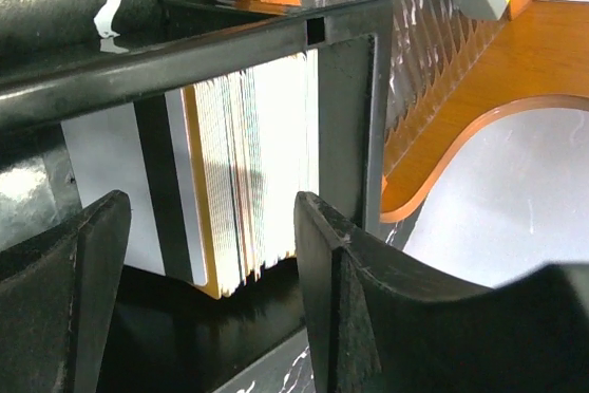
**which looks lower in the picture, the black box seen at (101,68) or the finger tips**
The finger tips

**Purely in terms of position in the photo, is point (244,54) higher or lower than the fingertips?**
Higher

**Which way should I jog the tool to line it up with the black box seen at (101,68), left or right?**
Left

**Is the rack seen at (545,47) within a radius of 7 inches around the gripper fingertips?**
No

